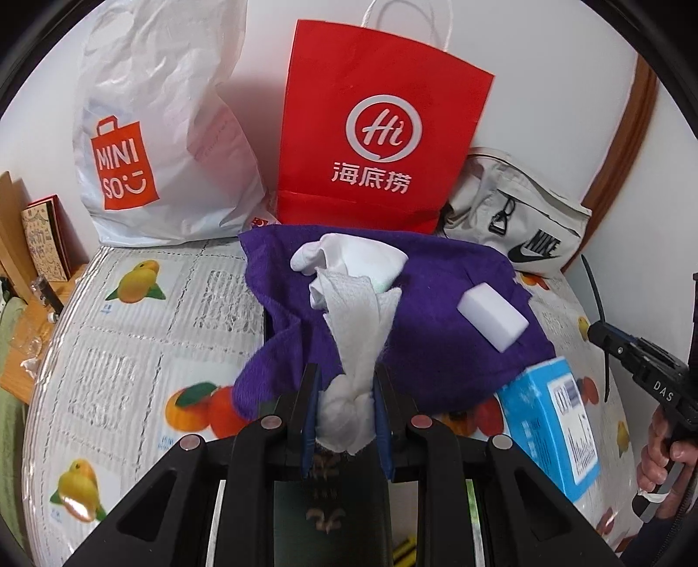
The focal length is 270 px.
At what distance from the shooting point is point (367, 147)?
269 millimetres

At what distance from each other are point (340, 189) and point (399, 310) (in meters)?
0.165

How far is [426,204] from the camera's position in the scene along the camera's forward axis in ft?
1.085

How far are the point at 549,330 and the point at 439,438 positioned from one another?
414 mm

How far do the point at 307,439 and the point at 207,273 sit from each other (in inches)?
10.08

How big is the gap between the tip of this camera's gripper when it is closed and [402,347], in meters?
0.141

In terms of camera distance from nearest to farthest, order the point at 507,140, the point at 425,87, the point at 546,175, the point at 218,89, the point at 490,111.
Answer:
the point at 425,87 → the point at 218,89 → the point at 490,111 → the point at 507,140 → the point at 546,175

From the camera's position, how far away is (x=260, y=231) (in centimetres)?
27.6

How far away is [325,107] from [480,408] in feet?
1.162

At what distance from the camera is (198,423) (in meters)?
0.178

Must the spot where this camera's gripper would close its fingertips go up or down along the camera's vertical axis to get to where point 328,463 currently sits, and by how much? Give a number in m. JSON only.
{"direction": "down", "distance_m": 0.055}

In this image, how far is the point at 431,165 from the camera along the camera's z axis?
0.941 ft

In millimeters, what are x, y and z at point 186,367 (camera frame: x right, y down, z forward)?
(-141, 57, 204)

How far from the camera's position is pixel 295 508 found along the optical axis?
11.1 cm

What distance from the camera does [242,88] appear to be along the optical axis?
0.272 m

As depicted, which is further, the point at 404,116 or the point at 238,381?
the point at 404,116

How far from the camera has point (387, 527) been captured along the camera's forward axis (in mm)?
112

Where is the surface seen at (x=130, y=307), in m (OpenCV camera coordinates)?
(-0.231, 0.005, 0.222)

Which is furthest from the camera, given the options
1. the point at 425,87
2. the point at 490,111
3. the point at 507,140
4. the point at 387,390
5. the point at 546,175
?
the point at 546,175

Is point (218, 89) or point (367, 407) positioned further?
point (218, 89)

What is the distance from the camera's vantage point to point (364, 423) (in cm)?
10.4

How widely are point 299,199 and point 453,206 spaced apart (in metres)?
0.223

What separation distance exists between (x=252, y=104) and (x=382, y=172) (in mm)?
223

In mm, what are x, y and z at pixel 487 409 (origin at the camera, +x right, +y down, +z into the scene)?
(149, 111, 236)

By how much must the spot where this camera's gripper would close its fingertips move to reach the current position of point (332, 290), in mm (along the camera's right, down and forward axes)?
(-6, -41, 8)

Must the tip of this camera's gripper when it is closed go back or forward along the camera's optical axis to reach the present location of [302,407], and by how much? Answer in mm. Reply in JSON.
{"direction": "back", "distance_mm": 49}

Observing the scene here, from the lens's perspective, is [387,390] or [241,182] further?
[241,182]
